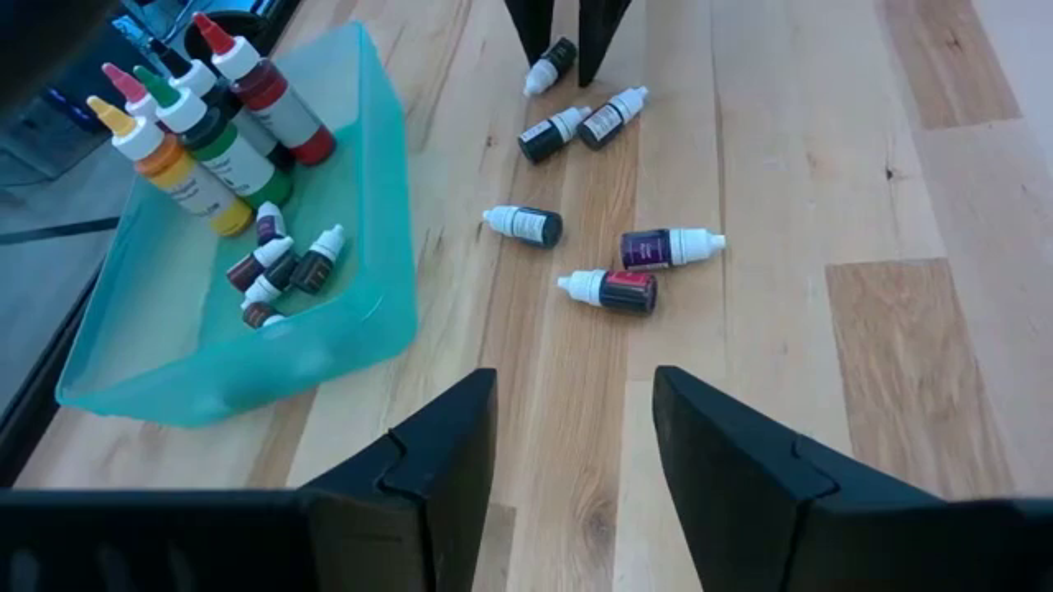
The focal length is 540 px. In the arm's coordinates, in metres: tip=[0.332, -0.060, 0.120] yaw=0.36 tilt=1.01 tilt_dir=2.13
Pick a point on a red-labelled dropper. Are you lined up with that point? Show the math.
Red-labelled dropper: at (260, 89)
Going straight down, the gripper lands at: (653, 532)
Error right in the image ≈ -0.220 m
Error up in the image ≈ 0.286 m
Image right, in the arm's axes = (cos(yaw), sin(yaw)) = (cos(0.36), sin(0.36)) = (0.936, 0.352)
Image up, in the arm's axes = (-sin(yaw), cos(yaw)) = (-0.352, 0.936)
Move = error right · image right + error up · image up = -0.220 · (0.936, 0.352) + 0.286 · (-0.352, 0.936) = (-0.307, 0.190) m
Target = tip + move = (0.332, -0.060) + (-0.307, 0.190) = (0.025, 0.130) m
Length of the move = √((-0.307)² + 0.190²) = 0.361 m
Lined up (within 0.02 m)? 0.361 ≥ 0.02, so no
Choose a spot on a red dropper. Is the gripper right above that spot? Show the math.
Red dropper: at (134, 91)
Going straight down, the gripper lands at: (653, 532)
Error right in the image ≈ -0.296 m
Error up in the image ≈ 0.276 m
Image right, in the arm's axes = (cos(yaw), sin(yaw)) = (cos(0.36), sin(0.36)) = (0.936, 0.352)
Image up, in the arm's axes = (-sin(yaw), cos(yaw)) = (-0.352, 0.936)
Move = error right · image right + error up · image up = -0.296 · (0.936, 0.352) + 0.276 · (-0.352, 0.936) = (-0.374, 0.154) m
Target = tip + move = (0.332, -0.060) + (-0.374, 0.154) = (-0.042, 0.094) m
Length of the move = √((-0.374)² + 0.154²) = 0.404 m
Lined up (within 0.02 m)? 0.404 ≥ 0.02, so no
